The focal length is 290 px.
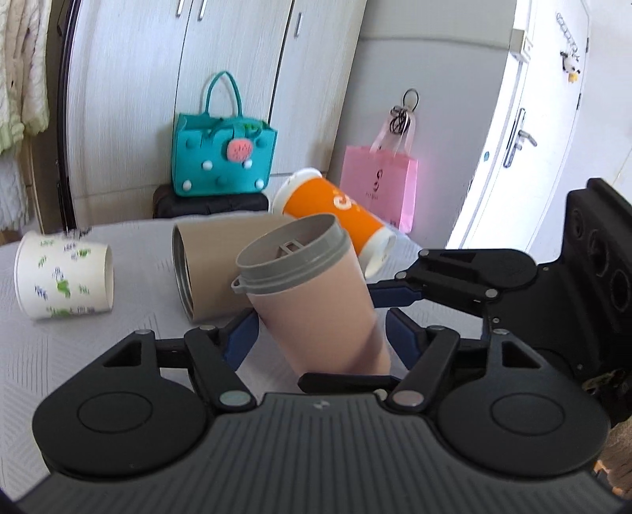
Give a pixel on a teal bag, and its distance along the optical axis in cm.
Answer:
(223, 158), 76.0 cm

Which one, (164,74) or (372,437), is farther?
(164,74)

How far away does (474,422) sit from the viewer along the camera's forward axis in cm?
4.5

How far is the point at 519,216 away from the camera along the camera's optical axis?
1.104 metres

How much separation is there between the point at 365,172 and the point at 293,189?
2.454 feet

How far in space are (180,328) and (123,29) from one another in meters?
0.849

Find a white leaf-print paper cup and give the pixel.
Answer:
[63,277]

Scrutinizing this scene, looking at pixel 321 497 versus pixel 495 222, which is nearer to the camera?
pixel 321 497

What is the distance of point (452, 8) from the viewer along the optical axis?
674 millimetres

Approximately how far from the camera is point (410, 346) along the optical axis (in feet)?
0.399

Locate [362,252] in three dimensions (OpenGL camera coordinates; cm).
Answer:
(4.5, -0.8, -30.0)

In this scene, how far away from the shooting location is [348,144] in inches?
47.44

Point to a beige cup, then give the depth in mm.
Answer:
(213, 269), 189 mm

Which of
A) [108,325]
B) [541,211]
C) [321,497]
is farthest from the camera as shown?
[541,211]

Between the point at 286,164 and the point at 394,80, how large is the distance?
1.774 feet

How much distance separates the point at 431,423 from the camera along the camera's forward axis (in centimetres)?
4.8

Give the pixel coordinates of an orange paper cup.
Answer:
[340,214]

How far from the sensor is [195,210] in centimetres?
76.2

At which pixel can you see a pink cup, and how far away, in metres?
(316, 301), 0.137 metres

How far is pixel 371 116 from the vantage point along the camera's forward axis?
1.080 m

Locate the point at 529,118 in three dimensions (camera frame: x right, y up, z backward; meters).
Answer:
(0.738, 0.443, -0.767)

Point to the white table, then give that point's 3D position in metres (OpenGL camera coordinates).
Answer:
[79,356], at (-0.172, -0.081, -0.148)

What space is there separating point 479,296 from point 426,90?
0.938 metres
